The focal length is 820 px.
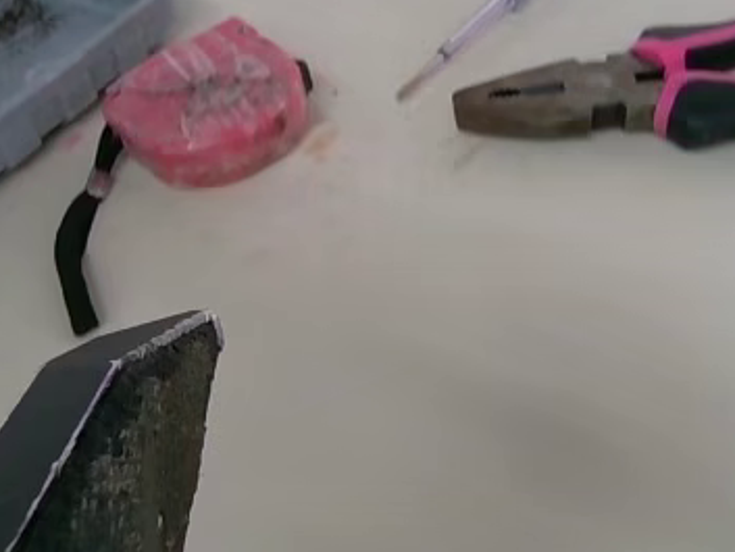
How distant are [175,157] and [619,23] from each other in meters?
0.157

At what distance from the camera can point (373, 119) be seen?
0.263 metres

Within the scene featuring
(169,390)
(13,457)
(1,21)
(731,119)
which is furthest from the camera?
(1,21)

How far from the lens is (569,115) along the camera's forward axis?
0.226 meters

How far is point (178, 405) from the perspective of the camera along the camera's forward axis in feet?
0.289

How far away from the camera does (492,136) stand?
245mm

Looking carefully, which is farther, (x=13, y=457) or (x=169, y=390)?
(x=169, y=390)

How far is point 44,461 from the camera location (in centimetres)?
6.4

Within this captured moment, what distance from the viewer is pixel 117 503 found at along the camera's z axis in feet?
0.232

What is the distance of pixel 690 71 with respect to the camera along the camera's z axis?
0.225 metres

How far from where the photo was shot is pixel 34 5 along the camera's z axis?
0.326 m

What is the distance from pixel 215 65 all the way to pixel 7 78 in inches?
3.59

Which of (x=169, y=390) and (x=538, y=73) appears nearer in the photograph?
(x=169, y=390)

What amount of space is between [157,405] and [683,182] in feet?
0.590

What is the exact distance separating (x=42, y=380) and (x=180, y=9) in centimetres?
29.0

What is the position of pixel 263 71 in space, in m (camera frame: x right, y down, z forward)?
(-0.032, -0.065, 0.259)

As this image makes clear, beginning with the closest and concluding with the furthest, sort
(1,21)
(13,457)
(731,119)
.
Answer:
1. (13,457)
2. (731,119)
3. (1,21)

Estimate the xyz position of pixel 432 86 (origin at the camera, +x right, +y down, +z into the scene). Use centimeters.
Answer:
(2.2, -6.3, 27.0)

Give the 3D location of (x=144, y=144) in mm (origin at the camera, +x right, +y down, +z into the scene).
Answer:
(-66, -39, 247)

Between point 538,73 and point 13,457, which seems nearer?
point 13,457

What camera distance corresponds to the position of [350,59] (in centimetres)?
28.9

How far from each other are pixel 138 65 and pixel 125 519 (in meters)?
0.224

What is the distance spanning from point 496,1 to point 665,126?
0.327 feet
